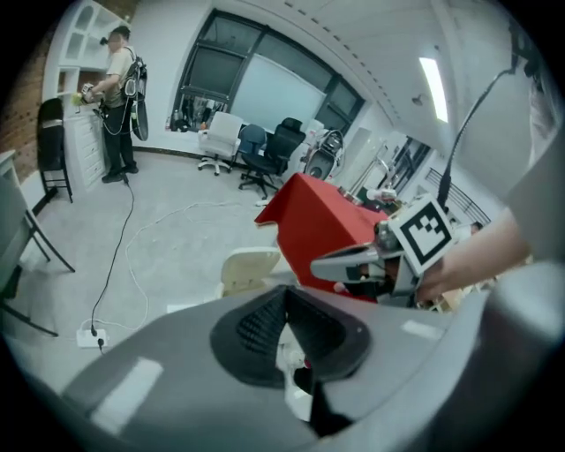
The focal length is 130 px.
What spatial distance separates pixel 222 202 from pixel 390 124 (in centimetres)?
472.4

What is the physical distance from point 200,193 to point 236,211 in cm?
46.6

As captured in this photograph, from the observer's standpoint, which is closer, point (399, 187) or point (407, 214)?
point (407, 214)

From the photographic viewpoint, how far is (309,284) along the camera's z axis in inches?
16.49

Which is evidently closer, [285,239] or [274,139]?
[285,239]

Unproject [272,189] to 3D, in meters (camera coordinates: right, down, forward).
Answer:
(-0.182, -0.522, 2.115)

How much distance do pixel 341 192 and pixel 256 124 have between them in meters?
2.41

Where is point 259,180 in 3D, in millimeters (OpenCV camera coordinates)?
(-352, -612, 1919)

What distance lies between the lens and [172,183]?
124.8 cm

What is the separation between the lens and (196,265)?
79.4cm

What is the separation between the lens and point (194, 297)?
0.64m

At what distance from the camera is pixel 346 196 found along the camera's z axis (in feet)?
1.99

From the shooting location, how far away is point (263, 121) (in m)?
2.16

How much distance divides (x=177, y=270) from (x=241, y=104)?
2603 mm

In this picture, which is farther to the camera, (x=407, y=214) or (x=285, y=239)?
(x=285, y=239)

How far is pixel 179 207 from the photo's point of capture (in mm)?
1067

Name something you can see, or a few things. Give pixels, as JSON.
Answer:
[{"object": "person", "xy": [114, 98]}]

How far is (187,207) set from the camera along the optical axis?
111.1 centimetres
